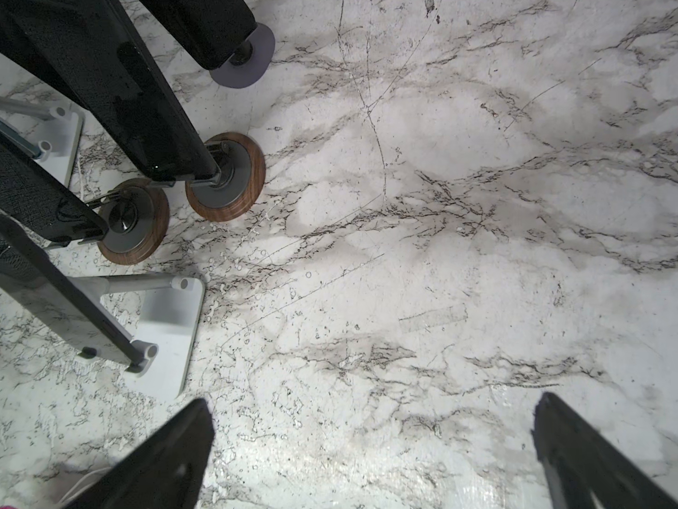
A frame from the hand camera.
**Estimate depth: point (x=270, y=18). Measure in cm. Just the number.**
36.0

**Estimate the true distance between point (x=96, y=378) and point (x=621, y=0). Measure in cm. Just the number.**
61.9

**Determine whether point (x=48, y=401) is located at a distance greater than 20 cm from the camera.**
Yep

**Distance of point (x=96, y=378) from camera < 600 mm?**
Yep

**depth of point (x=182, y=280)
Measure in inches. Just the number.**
12.3

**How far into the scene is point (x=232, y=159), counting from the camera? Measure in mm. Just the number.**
330

